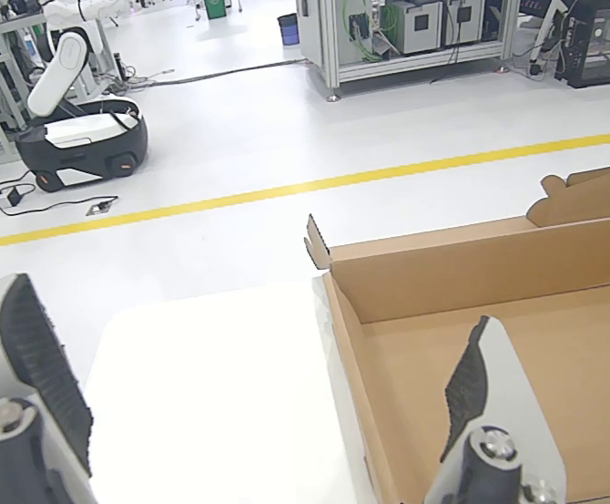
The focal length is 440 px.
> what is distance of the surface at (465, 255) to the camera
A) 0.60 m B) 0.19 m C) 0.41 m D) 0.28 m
C) 0.41 m
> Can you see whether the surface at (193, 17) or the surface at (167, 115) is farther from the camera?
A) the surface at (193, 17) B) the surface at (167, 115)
A) the surface at (193, 17)
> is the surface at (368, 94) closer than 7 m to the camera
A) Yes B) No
A) Yes
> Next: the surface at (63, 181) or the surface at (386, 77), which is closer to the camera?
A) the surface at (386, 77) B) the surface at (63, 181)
B) the surface at (63, 181)
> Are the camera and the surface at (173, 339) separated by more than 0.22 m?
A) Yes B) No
A) Yes
